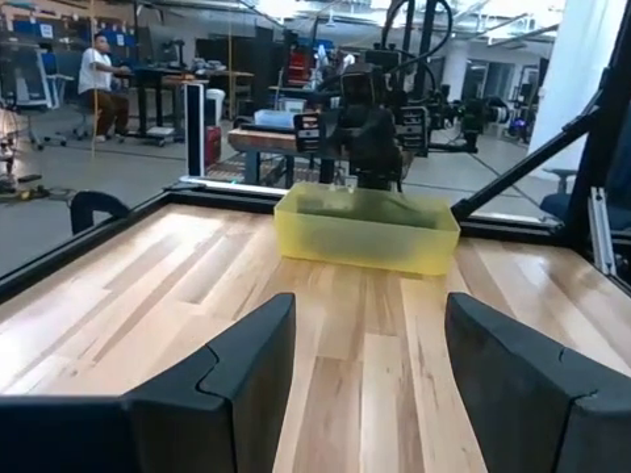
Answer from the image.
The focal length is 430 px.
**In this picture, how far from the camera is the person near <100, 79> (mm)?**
4761 mm.

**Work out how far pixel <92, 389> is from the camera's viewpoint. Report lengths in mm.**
336 mm.

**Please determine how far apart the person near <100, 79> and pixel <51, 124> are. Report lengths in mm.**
728 mm.

